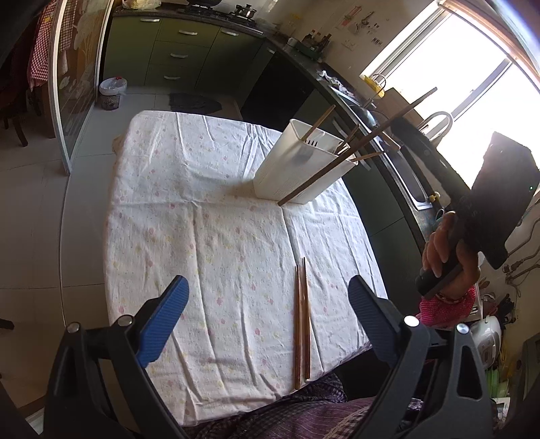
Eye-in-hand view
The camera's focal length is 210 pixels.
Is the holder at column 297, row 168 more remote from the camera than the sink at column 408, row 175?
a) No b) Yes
a)
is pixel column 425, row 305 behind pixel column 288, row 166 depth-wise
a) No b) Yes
a)
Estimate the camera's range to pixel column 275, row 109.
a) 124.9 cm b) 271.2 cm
a)
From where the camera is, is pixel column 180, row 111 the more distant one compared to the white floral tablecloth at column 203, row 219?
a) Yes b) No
a)
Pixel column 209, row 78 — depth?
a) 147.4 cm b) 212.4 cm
a)
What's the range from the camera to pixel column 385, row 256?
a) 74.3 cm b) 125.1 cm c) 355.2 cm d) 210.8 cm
a)
